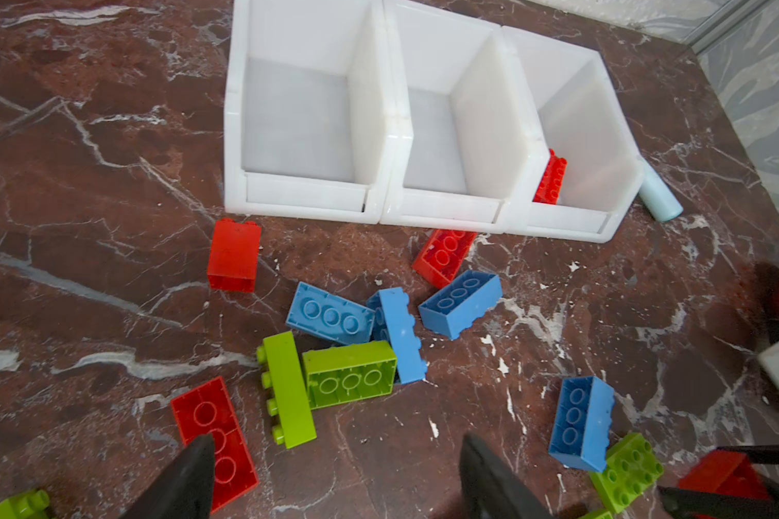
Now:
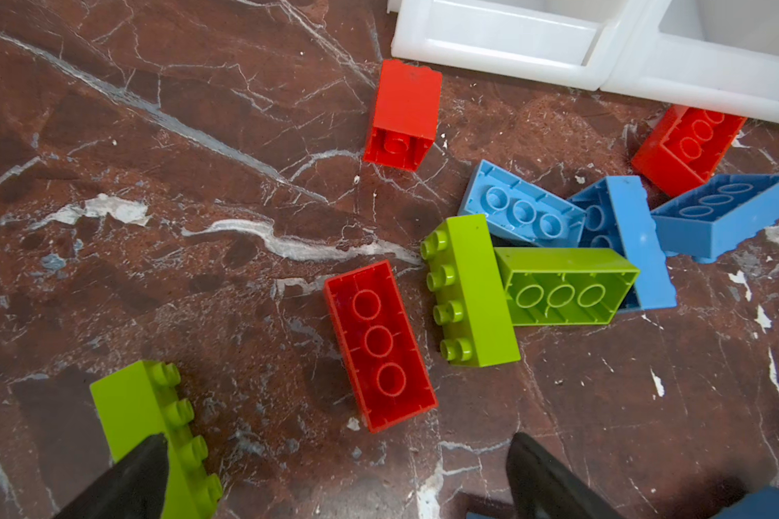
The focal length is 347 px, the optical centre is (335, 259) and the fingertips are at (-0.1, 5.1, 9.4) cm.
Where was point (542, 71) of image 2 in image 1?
[336, 216]
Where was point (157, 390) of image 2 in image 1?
out of view
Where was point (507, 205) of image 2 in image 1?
[319, 313]
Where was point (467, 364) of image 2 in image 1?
[282, 446]
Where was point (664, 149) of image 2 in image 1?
[424, 261]
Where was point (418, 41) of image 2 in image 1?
[241, 204]
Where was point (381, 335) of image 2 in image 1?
[217, 435]
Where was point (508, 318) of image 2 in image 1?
[309, 407]
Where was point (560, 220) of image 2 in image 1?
[359, 319]
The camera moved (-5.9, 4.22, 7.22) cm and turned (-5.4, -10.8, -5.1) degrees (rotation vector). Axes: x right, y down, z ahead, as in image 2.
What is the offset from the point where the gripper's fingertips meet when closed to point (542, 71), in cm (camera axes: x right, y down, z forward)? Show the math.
Match in image 1: (336, 216)
Lens distortion: small
With the camera's turn undone = (336, 216) rotated by (5.4, 10.8, 5.1) degrees = (408, 184)
Parallax in x = 408 − 542 = -134 px
Pixels from centre = 408 − 335 = 73 px
Depth = (focal length × move right − pixels from centre × move ahead) / parallax = (347 × (-5.9) − 73 × 7.22) / (-134) = (-2047.3 − 527.06) / (-134) = -2574.36 / (-134) = 19.2 cm
Right of the camera ≈ 11.5 cm
Down from the camera ≈ -9.7 cm
Offset = (right, down, depth) − fingertips = (11.5, -9.7, 19.2) − (-0.1, 5.1, 9.4) = (11.6, -14.8, 9.8) cm
Is that point where the fingertips would close? no
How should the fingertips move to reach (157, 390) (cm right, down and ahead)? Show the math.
Match in image 1: out of view, so can't triangulate
Estimated depth ≈ 13.7 cm
Right of the camera ≈ -7.0 cm
Down from the camera ≈ 4.8 cm
Offset = (right, down, depth) − fingertips = (-7.0, 4.8, 13.7) − (-0.1, 5.1, 9.4) = (-6.9, -0.3, 4.3) cm
Is that point where the fingertips would close? no
